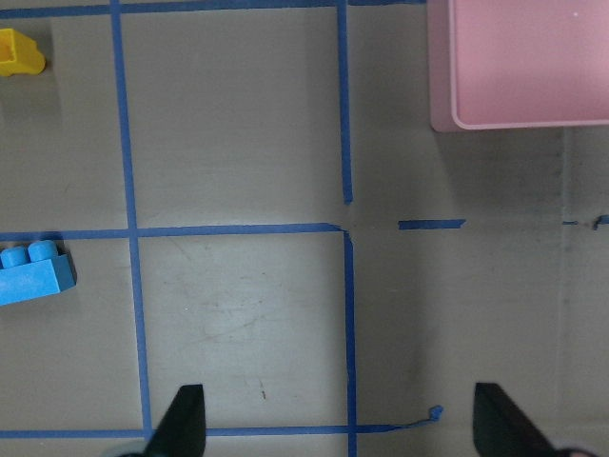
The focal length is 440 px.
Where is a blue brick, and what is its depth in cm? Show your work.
Position in the image: (34, 273)
Opposite edges: (27, 250), (38, 296)
Size in the image = sqrt((38 - 27)^2 + (296 - 250)^2) = 47 px
True size: about 5.2 cm
Depth = focal length * true size / size in the image = 440 * 5.2 / 47 = 48.7 cm
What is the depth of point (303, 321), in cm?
50.3
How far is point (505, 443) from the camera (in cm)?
12.1
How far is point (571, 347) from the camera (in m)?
0.506
